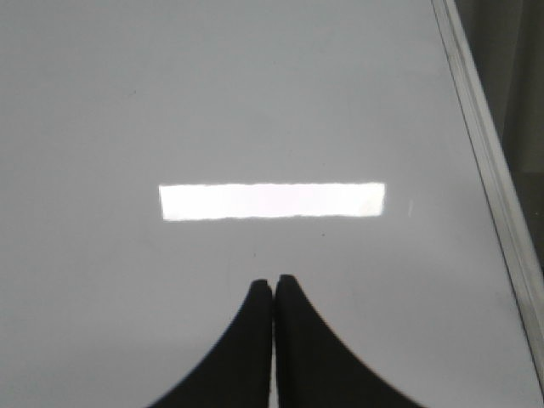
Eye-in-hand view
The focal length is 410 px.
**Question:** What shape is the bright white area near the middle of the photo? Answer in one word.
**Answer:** Rectangle

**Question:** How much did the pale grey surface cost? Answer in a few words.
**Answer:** The photo can't show that.

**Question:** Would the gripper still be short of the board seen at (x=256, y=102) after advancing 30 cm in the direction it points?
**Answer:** Nope.

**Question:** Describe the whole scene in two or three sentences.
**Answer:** A plain, pale grey surface fills most of the view, with a bright white strip near its middle. Dark gripper fingers reach in from the bottom edge. On the right, a light slanted edge borders a darker area.

